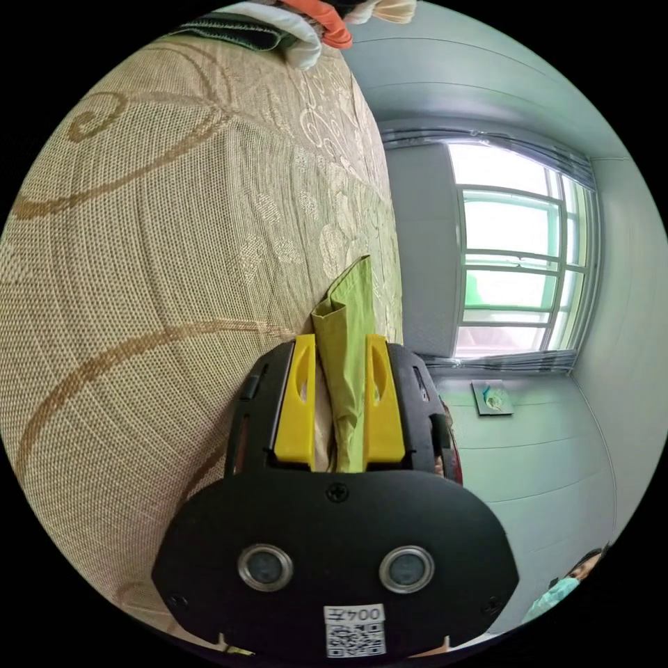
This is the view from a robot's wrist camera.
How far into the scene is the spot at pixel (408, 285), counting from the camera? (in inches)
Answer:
105.9in
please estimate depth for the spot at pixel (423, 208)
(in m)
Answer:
2.037m
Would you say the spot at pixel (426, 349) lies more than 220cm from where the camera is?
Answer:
yes
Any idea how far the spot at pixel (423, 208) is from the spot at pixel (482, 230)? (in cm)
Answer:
92.2cm
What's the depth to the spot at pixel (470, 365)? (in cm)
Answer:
294.0cm
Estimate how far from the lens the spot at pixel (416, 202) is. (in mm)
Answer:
2026mm
